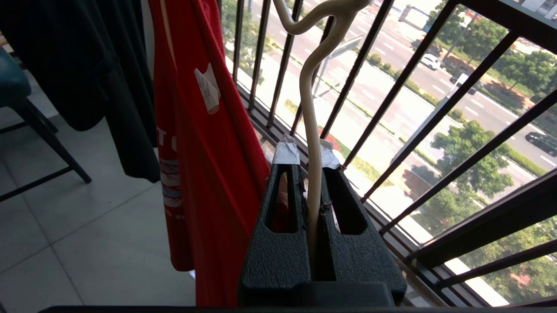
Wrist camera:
> What's the z-distance of the spot at pixel (x=416, y=243) from the camera? In inches, please. Digits only.
42.5
> The spot at pixel (x=411, y=279) is how far from the camera? In inches, please. Digits only.
40.1
> Estimate the camera's range to the spot at pixel (x=324, y=127). In inches, please. Digits only.
42.5
> So how far is the spot at pixel (x=363, y=65) from the spot at pixel (x=359, y=62)? In inches, please. Digits only.
0.7
